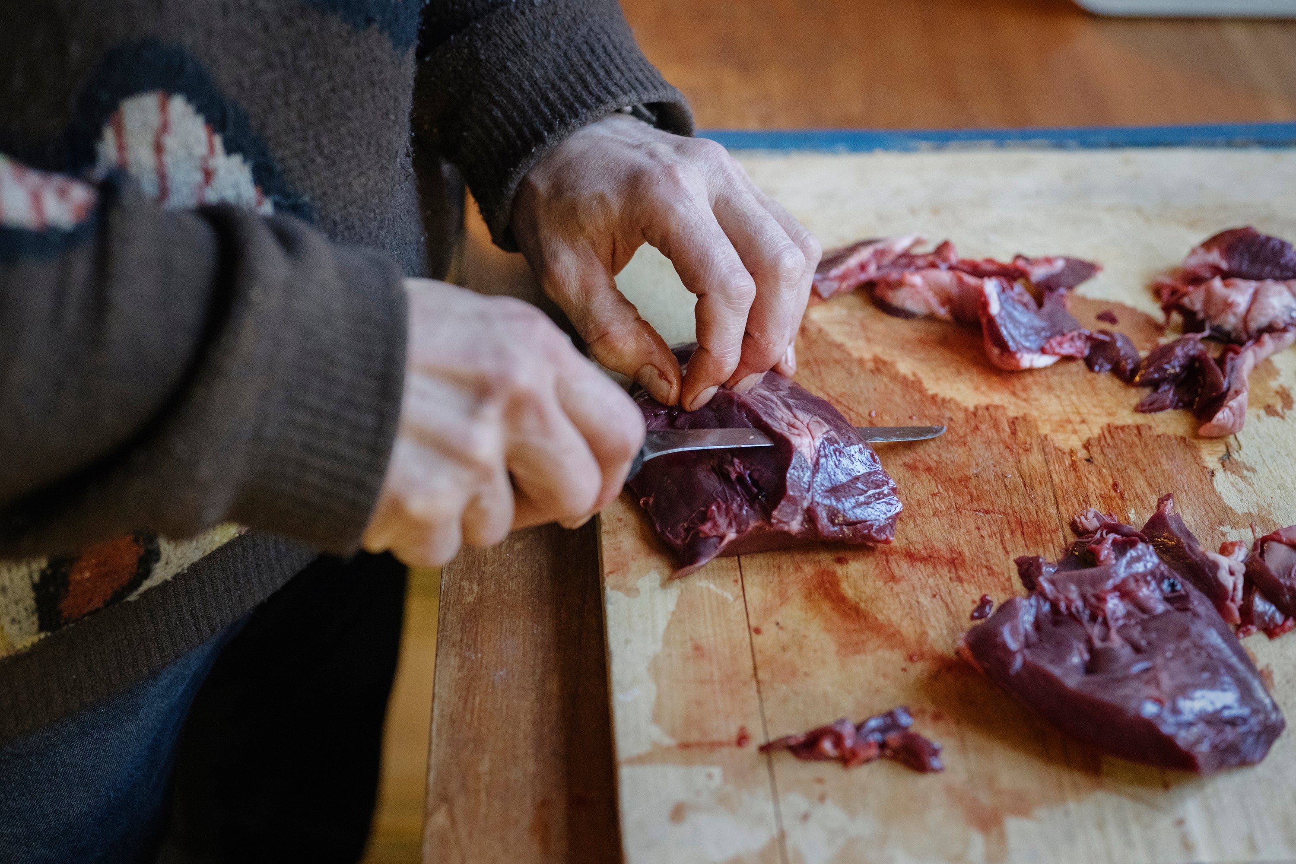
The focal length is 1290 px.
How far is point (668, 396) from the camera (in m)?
0.504
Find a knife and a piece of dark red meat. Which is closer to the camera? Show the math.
Knife: pixel (756, 439), depth ≈ 48.8 cm
Piece of dark red meat: pixel (1132, 663), depth ≈ 43.1 cm
Depths: 43.1 < 48.8
Closer to the camera: piece of dark red meat
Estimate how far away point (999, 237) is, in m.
0.622
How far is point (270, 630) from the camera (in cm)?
55.6
